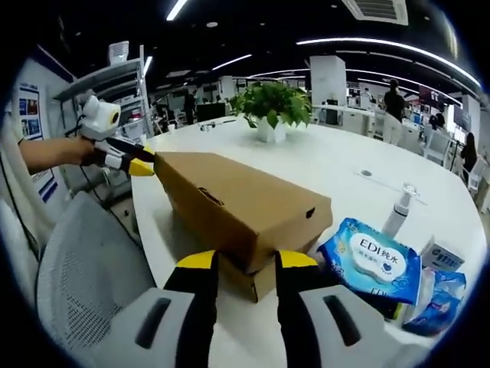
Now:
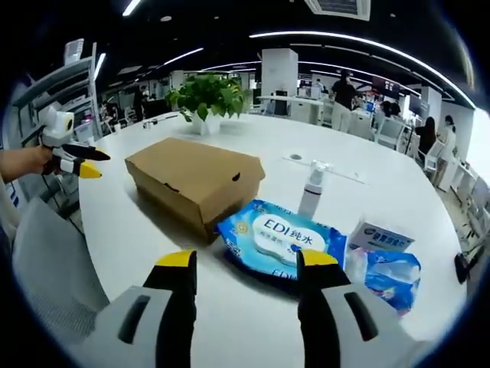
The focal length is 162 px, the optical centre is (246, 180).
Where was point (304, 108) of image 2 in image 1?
[356, 119]
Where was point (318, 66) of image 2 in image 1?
[364, 74]
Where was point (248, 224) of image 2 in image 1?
[345, 243]
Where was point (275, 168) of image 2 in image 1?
[349, 184]
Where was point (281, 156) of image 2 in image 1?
[353, 172]
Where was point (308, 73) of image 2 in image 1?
[356, 81]
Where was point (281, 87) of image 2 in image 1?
[331, 96]
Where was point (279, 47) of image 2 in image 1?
[326, 55]
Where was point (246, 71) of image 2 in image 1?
[294, 79]
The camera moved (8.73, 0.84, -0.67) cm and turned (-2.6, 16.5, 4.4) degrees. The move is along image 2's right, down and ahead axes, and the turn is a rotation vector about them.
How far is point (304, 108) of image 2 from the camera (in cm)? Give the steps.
In image 1: (356, 119)
Lens distortion: too large to triangulate
Estimated depth ≈ 272.2 cm
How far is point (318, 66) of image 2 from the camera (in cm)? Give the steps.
In image 1: (364, 74)
Lens distortion: too large to triangulate
Estimated depth ≈ 477.5 cm
